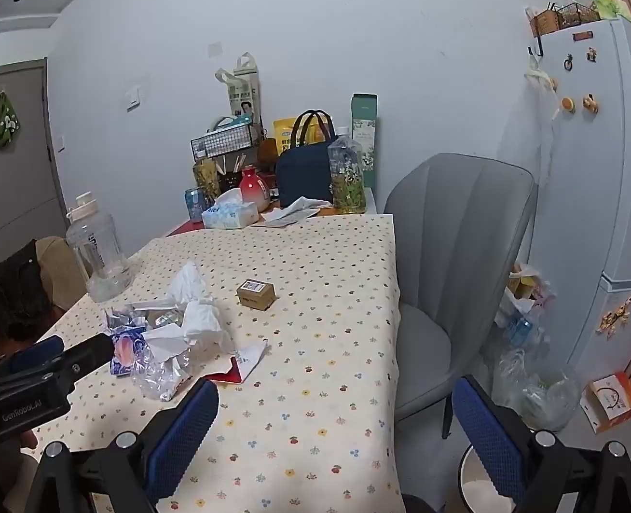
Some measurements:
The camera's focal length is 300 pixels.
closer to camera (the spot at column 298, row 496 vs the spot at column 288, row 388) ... The spot at column 298, row 496
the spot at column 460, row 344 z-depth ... 59 centimetres
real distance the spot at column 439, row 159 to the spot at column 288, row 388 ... 76 centimetres
